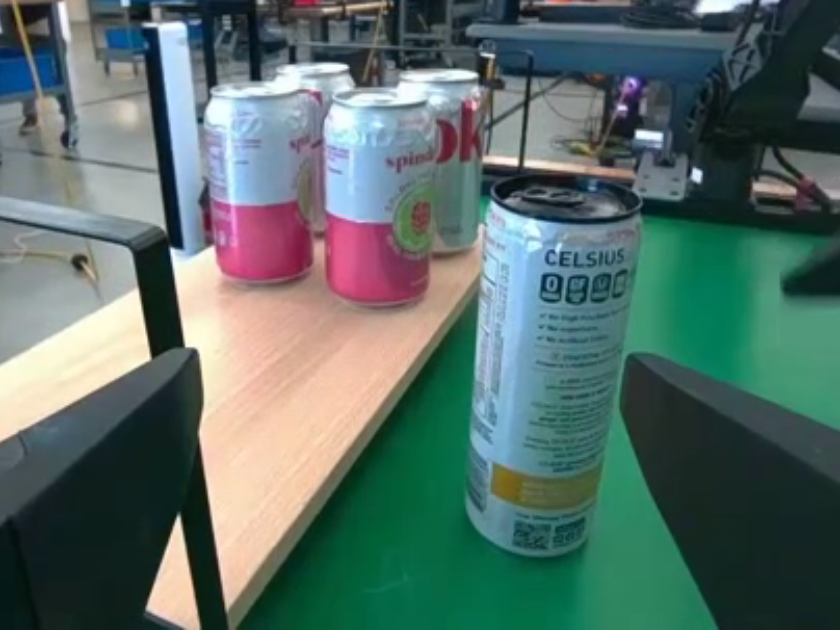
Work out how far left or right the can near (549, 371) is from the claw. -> 0.060 m to the right.
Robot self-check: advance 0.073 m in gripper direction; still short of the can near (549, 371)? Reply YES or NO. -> YES.
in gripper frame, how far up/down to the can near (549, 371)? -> 0.065 m down.
